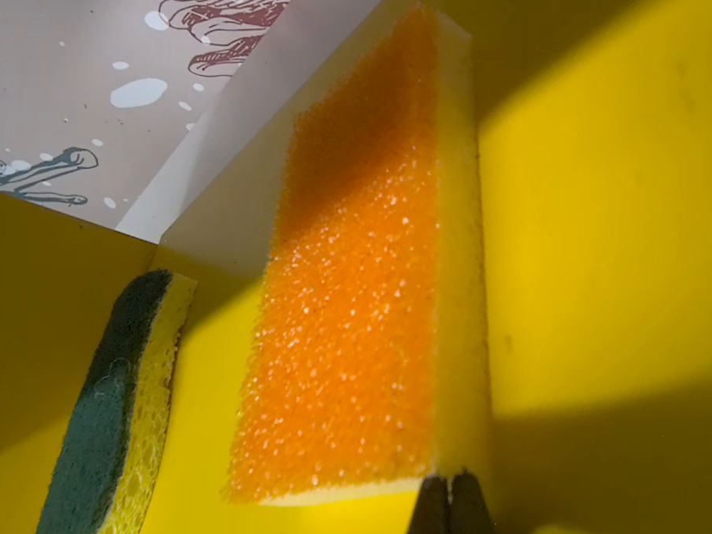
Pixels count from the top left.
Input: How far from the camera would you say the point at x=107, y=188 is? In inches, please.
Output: The camera is 26.5 inches from the point at x=107, y=188.
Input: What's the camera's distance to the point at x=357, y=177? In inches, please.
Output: It's about 5.5 inches away.
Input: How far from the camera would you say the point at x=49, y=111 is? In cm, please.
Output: That's 57.6 centimetres.
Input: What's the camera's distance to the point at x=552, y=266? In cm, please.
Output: Maybe 10.1 centimetres.
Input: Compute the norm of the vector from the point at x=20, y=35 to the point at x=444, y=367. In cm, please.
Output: 54.1 centimetres or so.
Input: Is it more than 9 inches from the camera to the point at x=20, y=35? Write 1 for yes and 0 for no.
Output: 1
